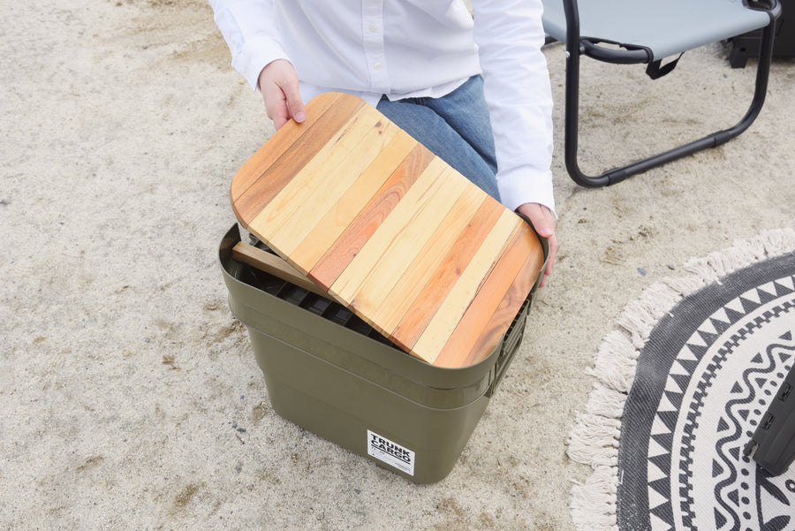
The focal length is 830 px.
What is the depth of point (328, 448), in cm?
126.1
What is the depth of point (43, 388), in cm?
132.8
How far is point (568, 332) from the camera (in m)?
1.419
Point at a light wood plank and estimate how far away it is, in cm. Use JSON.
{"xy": [407, 247], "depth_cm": 100.2}
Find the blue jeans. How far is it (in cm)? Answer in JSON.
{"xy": [452, 130], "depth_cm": 127.9}
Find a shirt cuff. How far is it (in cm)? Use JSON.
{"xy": [526, 188], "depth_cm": 112.3}
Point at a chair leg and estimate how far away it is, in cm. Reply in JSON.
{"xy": [662, 155], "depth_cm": 171.9}
